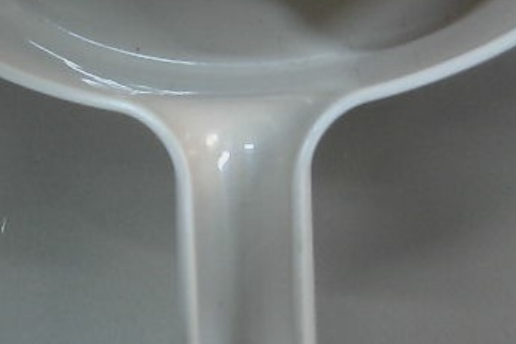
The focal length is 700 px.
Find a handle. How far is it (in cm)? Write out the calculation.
Position in the image: (239, 152)
Endpoints: (183, 309), (312, 309)
Span in pixels = 312 - 183 = 129 px
Real span ≈ 2.7 cm
Distance from the camera = focal length * real span / span in pixels = 700 * 2.7 / 129 = 14.7 cm
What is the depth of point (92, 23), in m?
0.212
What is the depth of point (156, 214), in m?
0.226
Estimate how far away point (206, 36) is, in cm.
21.0
